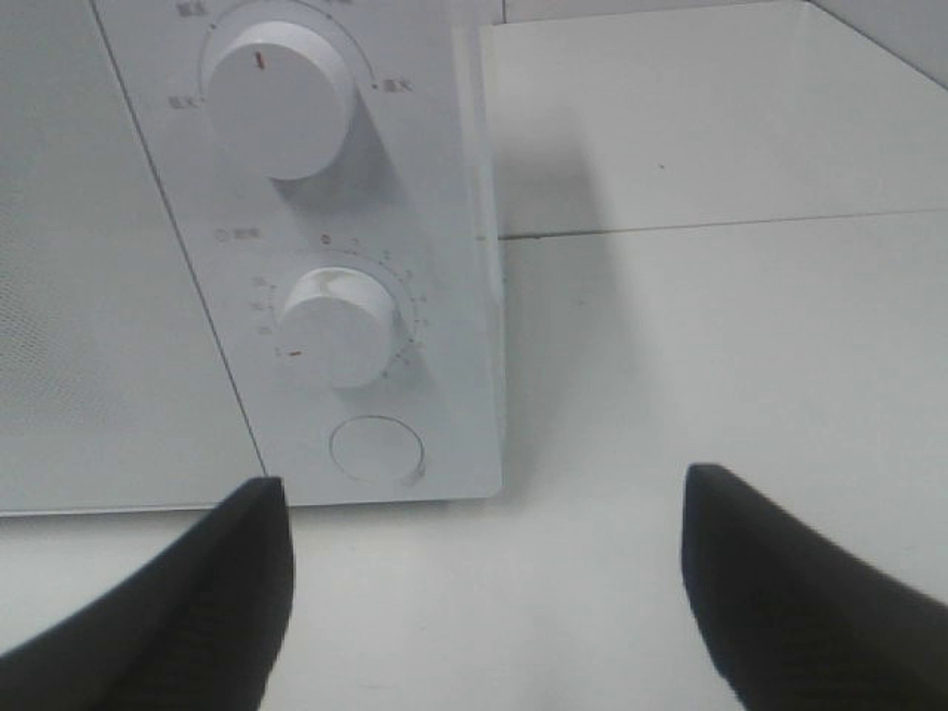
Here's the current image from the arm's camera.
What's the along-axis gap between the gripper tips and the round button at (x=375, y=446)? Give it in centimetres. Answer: Estimated 14.6 centimetres.
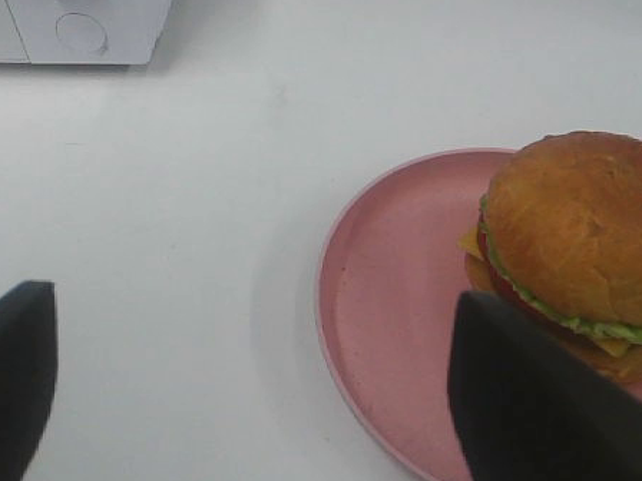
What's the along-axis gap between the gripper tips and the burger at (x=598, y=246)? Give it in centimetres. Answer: Estimated 15.3 centimetres.
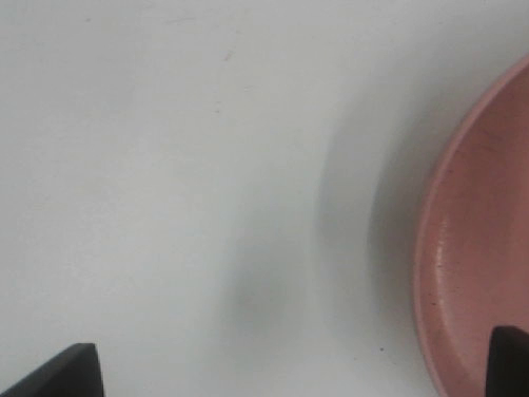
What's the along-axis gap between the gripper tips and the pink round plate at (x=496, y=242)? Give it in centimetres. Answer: Estimated 11.1 centimetres.
